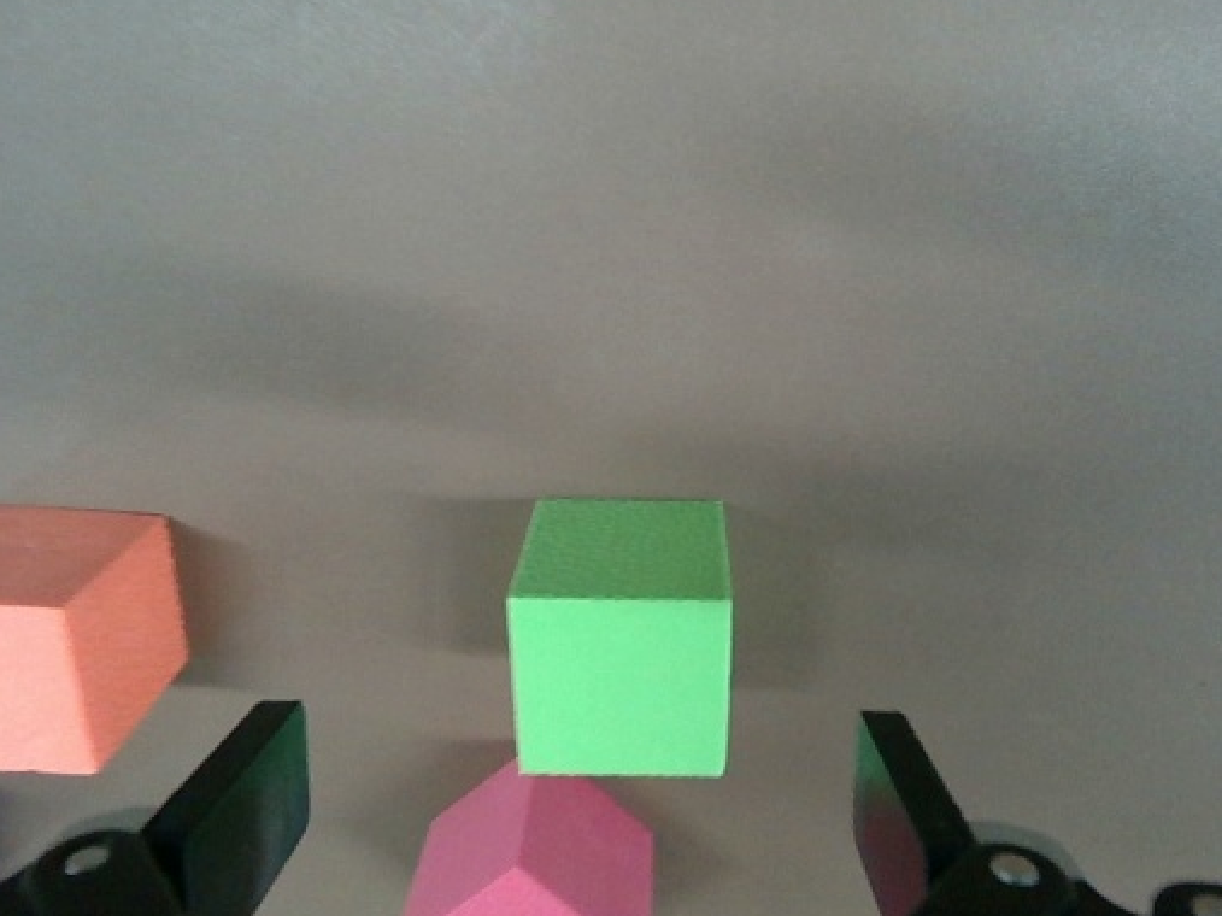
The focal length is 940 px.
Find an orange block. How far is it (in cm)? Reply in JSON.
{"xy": [27, 635], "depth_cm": 26.4}
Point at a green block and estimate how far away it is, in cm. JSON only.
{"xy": [620, 635], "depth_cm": 25.2}
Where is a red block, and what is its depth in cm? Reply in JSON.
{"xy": [526, 878], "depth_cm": 28.9}
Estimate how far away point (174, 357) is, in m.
0.296
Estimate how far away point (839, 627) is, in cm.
32.1
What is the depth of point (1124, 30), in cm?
25.3
